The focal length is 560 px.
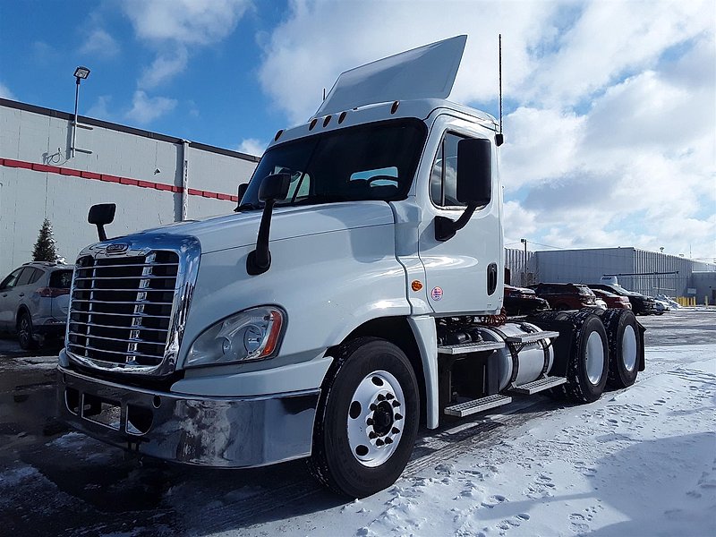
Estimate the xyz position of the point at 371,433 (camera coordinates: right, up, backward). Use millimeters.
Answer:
(89, -1054, -3588)

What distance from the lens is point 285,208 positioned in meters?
4.13

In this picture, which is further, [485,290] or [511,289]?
[511,289]

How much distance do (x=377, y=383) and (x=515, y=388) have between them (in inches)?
86.5

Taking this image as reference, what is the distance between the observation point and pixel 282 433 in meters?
3.09

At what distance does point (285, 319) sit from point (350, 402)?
712 millimetres

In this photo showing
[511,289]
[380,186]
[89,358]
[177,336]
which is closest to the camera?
[177,336]

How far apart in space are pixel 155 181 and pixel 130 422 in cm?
1932

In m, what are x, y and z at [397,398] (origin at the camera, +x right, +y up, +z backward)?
(0.27, -0.87, -3.77)

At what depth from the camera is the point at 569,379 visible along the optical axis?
6305 mm

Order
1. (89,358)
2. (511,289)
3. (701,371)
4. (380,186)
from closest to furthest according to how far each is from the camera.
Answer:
(89,358) < (380,186) < (511,289) < (701,371)

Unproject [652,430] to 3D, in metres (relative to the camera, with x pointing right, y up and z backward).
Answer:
(2.70, -1.49, -5.14)

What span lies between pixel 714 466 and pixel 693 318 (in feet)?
90.9

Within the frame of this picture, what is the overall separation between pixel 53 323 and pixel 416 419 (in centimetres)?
877

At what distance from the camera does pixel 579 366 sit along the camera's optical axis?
6320mm

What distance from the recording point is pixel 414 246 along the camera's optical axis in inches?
162

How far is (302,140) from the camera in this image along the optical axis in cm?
497

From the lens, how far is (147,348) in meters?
3.18

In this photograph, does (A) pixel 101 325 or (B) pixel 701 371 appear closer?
(A) pixel 101 325

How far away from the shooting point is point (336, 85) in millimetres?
6039

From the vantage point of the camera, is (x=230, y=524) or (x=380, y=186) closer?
(x=230, y=524)

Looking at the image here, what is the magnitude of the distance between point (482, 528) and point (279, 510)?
3.97ft

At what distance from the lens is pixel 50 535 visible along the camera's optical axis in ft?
10.0
